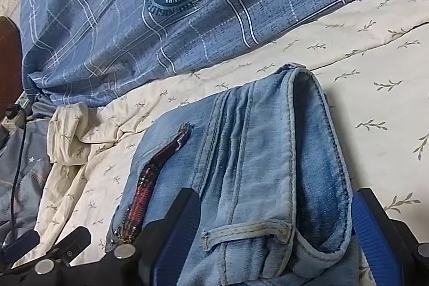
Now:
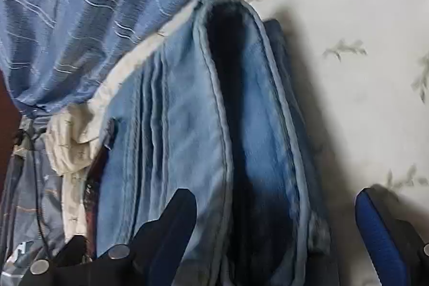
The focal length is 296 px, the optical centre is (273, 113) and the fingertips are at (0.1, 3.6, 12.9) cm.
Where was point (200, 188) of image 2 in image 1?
[270, 186]
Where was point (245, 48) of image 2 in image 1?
[309, 106]
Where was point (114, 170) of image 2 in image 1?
[183, 161]
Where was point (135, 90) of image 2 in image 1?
[216, 108]
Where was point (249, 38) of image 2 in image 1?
[313, 101]
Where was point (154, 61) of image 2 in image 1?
[241, 94]
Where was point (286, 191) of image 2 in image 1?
[336, 193]
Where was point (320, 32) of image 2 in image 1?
[356, 111]
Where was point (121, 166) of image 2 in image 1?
[193, 159]
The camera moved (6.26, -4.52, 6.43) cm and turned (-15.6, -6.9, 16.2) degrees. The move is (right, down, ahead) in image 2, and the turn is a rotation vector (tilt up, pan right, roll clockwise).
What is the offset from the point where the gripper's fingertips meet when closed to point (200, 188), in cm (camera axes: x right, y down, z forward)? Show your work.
Match in image 1: (270, 186)
Lens distortion: small
Corrected for the turn = (270, 186) rotated by (15.6, 6.9, -16.2) degrees = (314, 98)
Disparity in x = 314 - 200 = 114 px
Pixels from centre = 314 - 273 = 41 px
Depth = (focal length × move right - pixels from centre × move ahead) / disparity = (296 × 6.26 - 41 × 6.43) / 114 = (1852.96 - 263.63) / 114 = 1589.33 / 114 = 13.9 cm
Right of the camera ≈ -3.6 cm
Down from the camera ≈ 3.7 cm
Offset = (right, down, depth) - fingertips = (-3.6, 3.7, 13.9) - (0.1, 3.6, 12.9) = (-3.7, 0.1, 1.0) cm
Is that point where the fingertips would close? maybe
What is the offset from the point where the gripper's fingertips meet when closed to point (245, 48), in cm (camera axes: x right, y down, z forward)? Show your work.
Match in image 1: (309, 106)
Lens distortion: small
Corrected for the turn = (309, 106) rotated by (15.6, 6.9, -16.2) degrees = (333, 7)
Disparity in x = 333 - 245 = 88 px
Pixels from centre = 333 - 273 = 60 px
Depth = (focal length × move right - pixels from centre × move ahead) / disparity = (296 × 6.26 - 60 × 6.43) / 88 = (1852.96 - 385.8) / 88 = 1467.16 / 88 = 16.7 cm
Right of the camera = (x - centre x) × depth / focal length = (245 - 273) × 16.7 / 296 = -1.6 cm
Down from the camera = (y - centre y) × depth / focal length = (48 - 113) × 16.7 / 296 = -3.7 cm
Offset = (right, down, depth) - fingertips = (-1.6, -3.7, 16.7) - (0.1, 3.6, 12.9) = (-1.7, -7.3, 3.8) cm
Is that point where the fingertips would close? no
